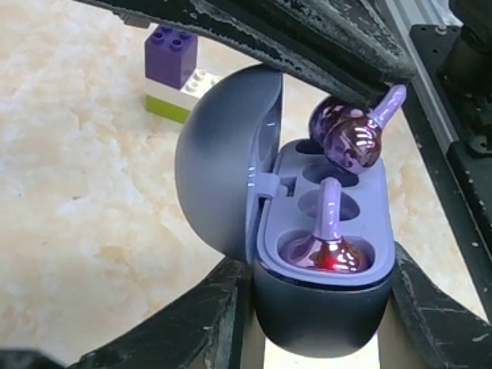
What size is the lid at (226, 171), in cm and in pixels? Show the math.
True span ≈ 4.0 cm
Edge pixels: (222, 252), (231, 74)
Span in pixels = √((231 − 222)² + (252 − 74)²) = 178 px
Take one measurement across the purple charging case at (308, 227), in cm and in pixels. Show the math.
True span ≈ 6.4 cm
Edge pixels: (212, 88), (377, 326)
Span in pixels = √((377 − 212)² + (326 − 88)²) = 290 px
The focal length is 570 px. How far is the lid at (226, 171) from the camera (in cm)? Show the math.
Distance = focal length × true span / span in pixels = 570 × 4.0 / 178 = 12.8 cm
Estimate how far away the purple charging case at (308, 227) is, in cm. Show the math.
Distance = focal length × true span / span in pixels = 570 × 6.4 / 290 = 12.6 cm
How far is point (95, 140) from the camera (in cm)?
47.2
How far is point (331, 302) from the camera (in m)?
0.104
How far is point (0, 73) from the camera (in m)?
0.496
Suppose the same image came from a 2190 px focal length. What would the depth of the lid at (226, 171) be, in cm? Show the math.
Distance = focal length × true span / span in pixels = 2190 × 4.0 / 178 = 49.2 cm
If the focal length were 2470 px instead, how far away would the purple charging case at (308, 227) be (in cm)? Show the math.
Distance = focal length × true span / span in pixels = 2470 × 6.4 / 290 = 54.5 cm
